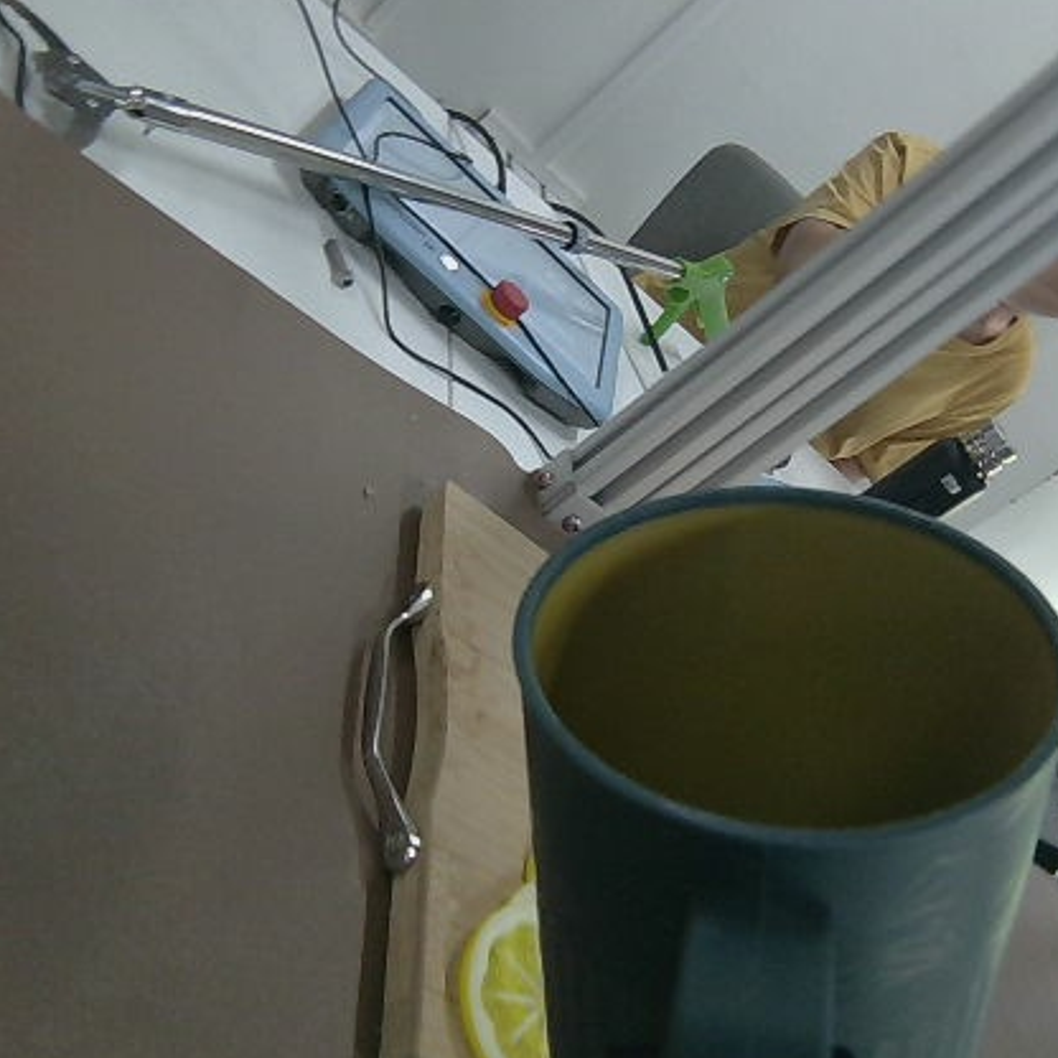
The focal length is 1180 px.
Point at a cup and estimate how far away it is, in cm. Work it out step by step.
Position in the image: (748, 911)
Edge pixels: (530, 785), (1049, 785)
Size in the image = 1049 − 530 = 519 px
Real size ≈ 6.8 cm
Distance from the camera = focal length × real size ÷ size in the image = 1180 × 6.8 ÷ 519 = 15.5 cm
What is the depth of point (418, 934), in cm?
37.4
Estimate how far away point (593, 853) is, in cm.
15.2
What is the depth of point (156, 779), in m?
0.33
